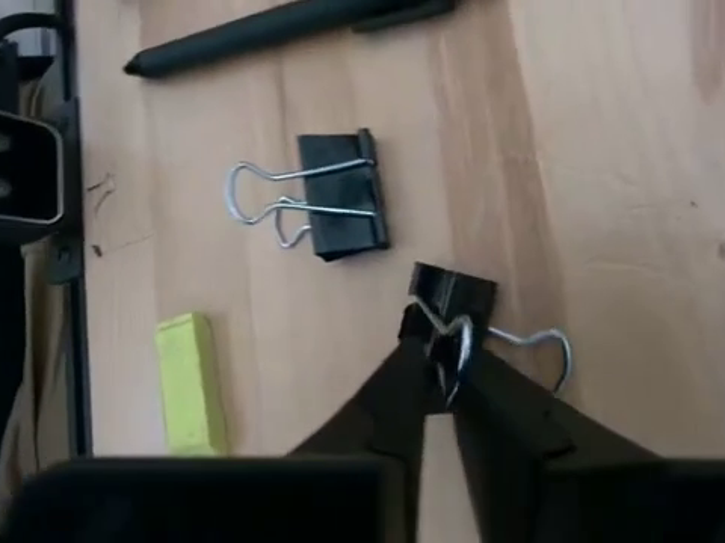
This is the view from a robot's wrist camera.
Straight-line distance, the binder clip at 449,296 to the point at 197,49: 12.3cm.
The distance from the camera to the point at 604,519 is 4.0cm.
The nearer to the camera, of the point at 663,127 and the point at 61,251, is the point at 663,127.
